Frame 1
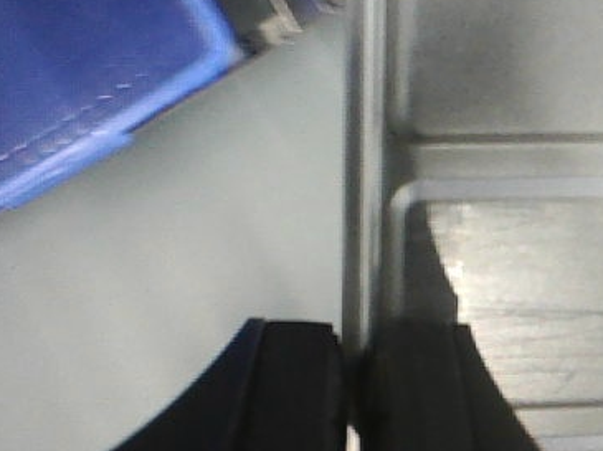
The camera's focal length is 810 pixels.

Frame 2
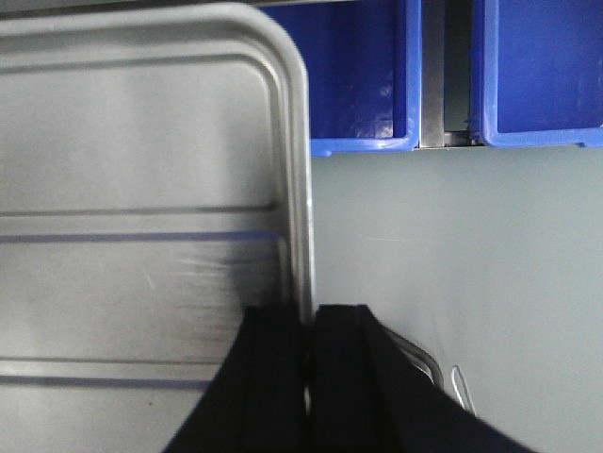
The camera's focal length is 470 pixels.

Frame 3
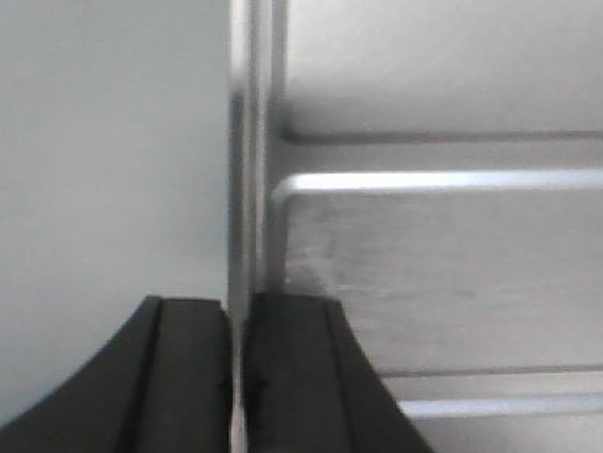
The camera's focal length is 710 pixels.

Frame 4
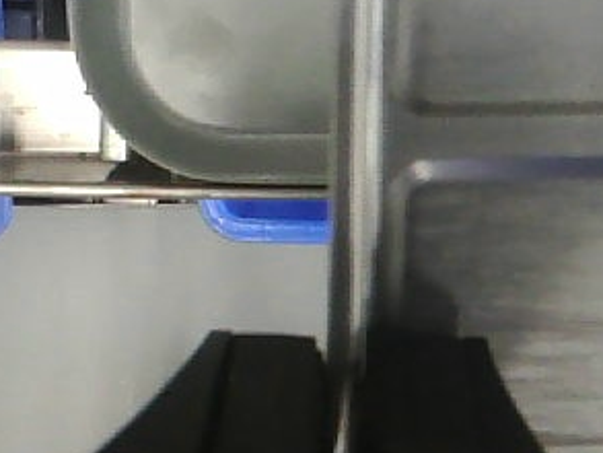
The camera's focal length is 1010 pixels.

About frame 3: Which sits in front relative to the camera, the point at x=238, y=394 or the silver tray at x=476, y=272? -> the point at x=238, y=394
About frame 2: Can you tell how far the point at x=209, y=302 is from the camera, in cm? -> 13 cm
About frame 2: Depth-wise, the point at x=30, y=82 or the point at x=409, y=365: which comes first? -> the point at x=409, y=365
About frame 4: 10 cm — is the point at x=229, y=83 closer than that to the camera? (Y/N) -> N
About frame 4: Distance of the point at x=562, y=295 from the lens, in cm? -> 13 cm
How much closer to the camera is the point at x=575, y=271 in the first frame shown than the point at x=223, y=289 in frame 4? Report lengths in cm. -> 96 cm
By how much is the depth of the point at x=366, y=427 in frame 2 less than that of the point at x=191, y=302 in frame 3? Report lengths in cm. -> 4 cm
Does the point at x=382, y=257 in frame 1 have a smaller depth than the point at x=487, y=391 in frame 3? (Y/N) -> Y
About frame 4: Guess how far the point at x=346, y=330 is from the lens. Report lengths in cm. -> 12 cm
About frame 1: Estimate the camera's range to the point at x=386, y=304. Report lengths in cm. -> 12 cm
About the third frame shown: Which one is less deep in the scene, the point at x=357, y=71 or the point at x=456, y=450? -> the point at x=357, y=71
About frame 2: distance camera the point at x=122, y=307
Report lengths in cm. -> 13 cm
